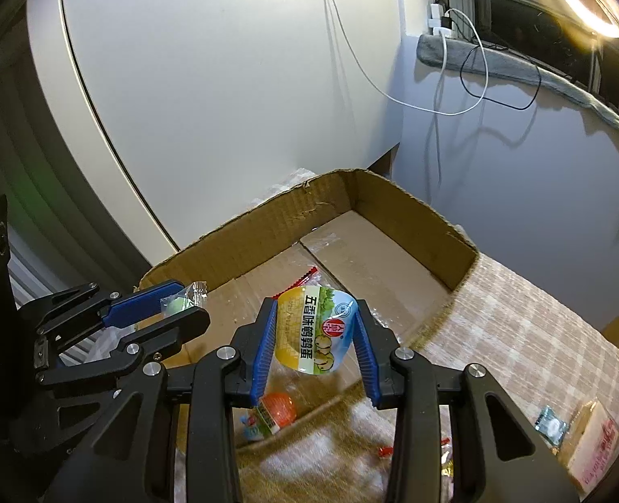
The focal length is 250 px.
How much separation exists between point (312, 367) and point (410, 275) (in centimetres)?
15.7

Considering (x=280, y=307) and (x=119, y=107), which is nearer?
(x=280, y=307)

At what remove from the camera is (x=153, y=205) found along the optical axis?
246mm

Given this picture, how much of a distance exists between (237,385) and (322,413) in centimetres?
13.2

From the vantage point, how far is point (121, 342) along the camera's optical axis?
9.1 cm

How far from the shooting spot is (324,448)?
0.145 metres

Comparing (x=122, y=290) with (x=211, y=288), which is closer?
(x=211, y=288)

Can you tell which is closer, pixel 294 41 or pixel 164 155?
pixel 164 155

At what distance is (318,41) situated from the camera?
0.279 meters

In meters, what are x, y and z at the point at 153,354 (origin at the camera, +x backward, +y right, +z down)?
(-0.096, -0.075, 0.050)

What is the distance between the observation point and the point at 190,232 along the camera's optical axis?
0.996ft

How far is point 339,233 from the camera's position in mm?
270

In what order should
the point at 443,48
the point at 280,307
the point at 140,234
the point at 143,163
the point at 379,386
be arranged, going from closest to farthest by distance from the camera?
1. the point at 379,386
2. the point at 280,307
3. the point at 143,163
4. the point at 140,234
5. the point at 443,48

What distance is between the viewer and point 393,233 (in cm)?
25.2

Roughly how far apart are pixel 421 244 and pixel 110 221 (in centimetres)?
43.6

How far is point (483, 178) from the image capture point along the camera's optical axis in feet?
1.679

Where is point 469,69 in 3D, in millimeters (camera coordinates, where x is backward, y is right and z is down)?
(-347, 347, -392)

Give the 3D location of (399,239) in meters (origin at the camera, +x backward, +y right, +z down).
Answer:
(-0.246, 0.093, -0.012)

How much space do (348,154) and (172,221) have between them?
36.6 centimetres

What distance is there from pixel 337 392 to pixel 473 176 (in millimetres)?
626

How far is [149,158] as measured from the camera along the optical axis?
216mm

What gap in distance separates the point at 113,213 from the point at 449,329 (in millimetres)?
349

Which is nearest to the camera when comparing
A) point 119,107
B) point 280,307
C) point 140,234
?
point 280,307
